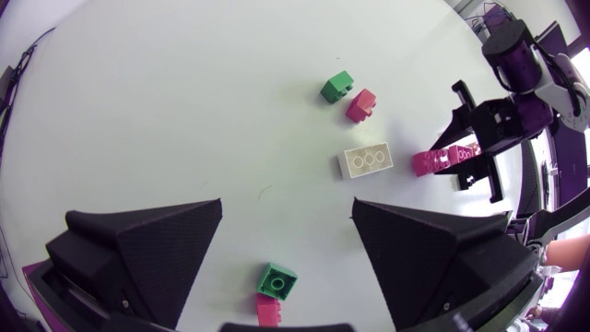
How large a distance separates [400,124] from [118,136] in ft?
1.268

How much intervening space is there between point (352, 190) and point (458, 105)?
13.17 inches

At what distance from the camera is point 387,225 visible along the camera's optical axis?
2.77 inches

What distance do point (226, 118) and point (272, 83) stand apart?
73 mm

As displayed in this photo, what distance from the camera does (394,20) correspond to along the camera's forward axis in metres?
0.346

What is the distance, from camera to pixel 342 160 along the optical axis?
23.0 centimetres

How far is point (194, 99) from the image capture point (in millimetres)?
230

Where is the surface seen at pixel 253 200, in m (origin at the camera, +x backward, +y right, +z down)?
(-0.216, -0.033, 0.053)

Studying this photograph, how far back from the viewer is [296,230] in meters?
0.216

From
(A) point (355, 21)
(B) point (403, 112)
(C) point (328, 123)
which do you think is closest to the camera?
(C) point (328, 123)

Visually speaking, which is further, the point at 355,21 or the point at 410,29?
the point at 410,29

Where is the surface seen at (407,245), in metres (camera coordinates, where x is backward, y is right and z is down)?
(-0.055, 0.040, 0.031)

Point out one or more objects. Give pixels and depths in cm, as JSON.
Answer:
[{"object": "small green brick", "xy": [276, 278], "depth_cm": 17.9}, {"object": "small red brick", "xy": [267, 309], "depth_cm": 16.2}]

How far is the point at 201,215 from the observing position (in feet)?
0.284

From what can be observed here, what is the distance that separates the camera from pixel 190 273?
7.4 cm

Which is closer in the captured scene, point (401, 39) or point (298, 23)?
point (298, 23)

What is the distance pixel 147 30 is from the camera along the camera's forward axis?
0.241m

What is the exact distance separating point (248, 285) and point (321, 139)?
7.37 inches
